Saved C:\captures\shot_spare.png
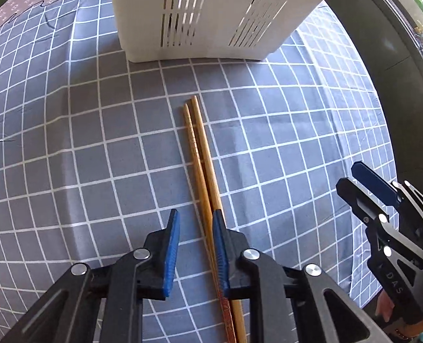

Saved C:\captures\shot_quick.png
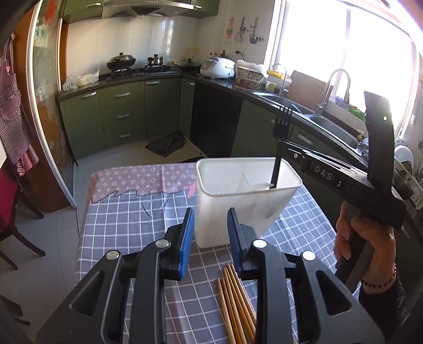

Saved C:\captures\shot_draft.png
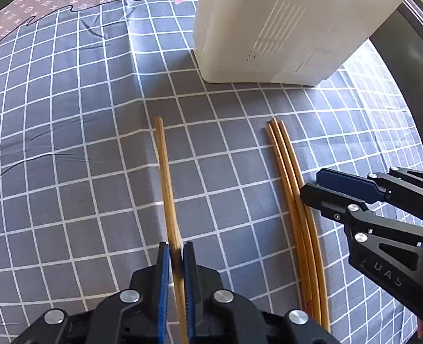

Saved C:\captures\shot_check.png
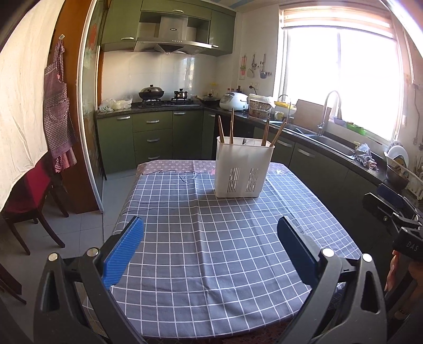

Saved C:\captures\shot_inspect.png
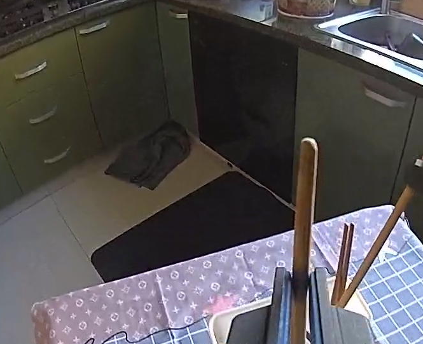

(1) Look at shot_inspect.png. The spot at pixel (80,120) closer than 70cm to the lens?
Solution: Nope
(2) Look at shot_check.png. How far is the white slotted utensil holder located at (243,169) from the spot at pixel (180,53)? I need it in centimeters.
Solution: Looks like 230cm.
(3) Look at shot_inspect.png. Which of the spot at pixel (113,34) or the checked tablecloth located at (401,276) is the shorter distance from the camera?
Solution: the checked tablecloth located at (401,276)
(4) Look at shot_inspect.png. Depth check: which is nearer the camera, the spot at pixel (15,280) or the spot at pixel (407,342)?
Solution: The spot at pixel (407,342) is the nearer one.
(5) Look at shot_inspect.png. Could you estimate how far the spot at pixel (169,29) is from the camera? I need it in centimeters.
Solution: It's about 169cm away.
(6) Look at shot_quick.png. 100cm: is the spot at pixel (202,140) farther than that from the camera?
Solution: Yep
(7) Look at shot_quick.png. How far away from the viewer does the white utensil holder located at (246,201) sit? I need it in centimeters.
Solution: Approximately 19cm.
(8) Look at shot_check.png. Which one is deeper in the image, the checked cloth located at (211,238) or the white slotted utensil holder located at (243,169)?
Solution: The white slotted utensil holder.
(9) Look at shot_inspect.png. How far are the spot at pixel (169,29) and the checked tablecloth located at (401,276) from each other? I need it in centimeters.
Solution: It comes to 150cm.
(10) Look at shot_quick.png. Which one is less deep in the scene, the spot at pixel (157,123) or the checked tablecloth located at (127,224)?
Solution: The checked tablecloth located at (127,224) is closer.
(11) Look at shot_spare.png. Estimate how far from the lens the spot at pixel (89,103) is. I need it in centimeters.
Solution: Around 13cm.
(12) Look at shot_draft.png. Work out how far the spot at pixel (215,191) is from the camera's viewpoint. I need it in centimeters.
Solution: The depth is 17cm.
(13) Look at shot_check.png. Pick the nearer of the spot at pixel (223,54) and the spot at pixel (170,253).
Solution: Pretty sure it's the spot at pixel (170,253).
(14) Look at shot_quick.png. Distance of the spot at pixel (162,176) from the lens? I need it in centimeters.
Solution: Depth: 40cm.
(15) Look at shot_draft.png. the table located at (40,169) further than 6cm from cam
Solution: Yep
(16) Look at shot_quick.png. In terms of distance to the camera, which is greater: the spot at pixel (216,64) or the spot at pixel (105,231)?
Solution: The spot at pixel (216,64) sits farther back.
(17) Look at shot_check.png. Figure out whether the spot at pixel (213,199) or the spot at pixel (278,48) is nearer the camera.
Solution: It's the spot at pixel (213,199).
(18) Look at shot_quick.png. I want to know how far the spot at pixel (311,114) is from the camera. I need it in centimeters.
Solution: 96cm.
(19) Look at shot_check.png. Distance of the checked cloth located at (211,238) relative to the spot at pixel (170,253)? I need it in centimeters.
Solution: Around 9cm.
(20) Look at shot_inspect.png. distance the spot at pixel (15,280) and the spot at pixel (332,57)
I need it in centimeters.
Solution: I get 148cm.
